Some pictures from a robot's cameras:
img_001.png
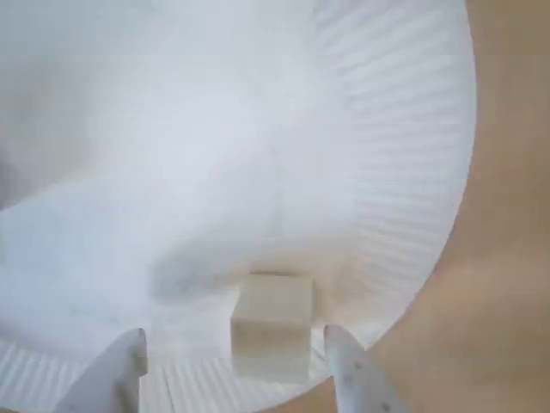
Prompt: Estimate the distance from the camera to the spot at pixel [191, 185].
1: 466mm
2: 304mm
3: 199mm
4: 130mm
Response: 4

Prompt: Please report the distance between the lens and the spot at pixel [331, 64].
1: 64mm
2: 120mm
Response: 2

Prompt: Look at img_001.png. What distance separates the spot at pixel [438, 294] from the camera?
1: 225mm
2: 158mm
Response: 2

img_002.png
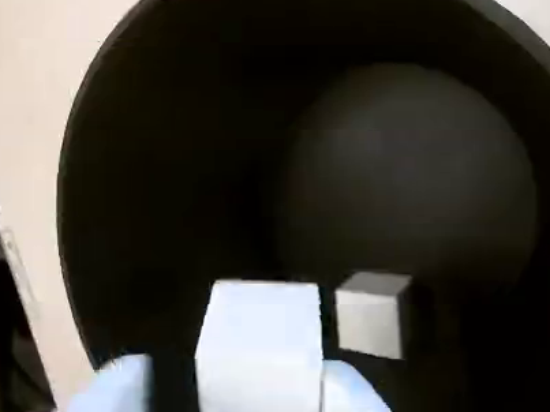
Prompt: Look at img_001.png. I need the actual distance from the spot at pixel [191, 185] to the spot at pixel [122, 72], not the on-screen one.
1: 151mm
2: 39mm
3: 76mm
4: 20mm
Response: 2

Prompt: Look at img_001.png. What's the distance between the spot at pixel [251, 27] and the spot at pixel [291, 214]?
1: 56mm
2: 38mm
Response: 1

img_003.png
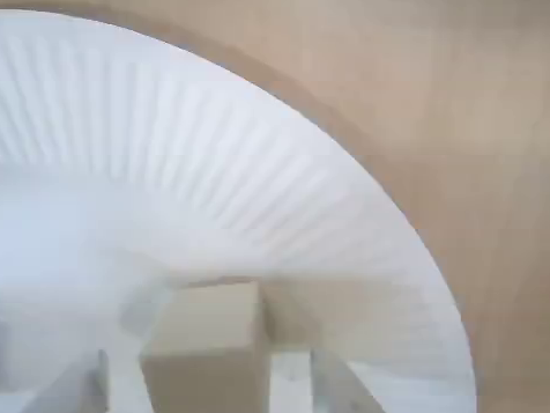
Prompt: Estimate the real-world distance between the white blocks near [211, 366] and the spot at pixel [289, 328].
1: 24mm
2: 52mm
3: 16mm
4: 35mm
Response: 4

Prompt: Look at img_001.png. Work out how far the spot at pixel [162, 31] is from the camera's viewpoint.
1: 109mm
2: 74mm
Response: 1

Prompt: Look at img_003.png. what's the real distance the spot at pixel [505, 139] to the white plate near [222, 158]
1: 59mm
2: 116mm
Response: 1

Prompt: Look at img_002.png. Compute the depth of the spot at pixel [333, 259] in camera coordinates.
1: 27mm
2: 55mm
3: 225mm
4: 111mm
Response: 3

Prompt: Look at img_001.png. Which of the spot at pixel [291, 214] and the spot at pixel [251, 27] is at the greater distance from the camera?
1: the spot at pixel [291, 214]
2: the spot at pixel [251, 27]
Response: 1

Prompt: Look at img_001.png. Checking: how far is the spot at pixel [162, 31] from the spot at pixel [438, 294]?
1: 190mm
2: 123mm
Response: 2

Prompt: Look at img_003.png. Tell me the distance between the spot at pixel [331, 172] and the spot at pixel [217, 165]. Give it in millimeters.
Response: 22mm

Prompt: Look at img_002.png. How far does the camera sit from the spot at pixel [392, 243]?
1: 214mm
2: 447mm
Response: 1

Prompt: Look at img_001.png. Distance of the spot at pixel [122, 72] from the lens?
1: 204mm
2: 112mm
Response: 2

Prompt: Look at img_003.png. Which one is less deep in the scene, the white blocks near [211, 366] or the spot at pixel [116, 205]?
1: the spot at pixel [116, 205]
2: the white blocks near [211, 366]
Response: 2

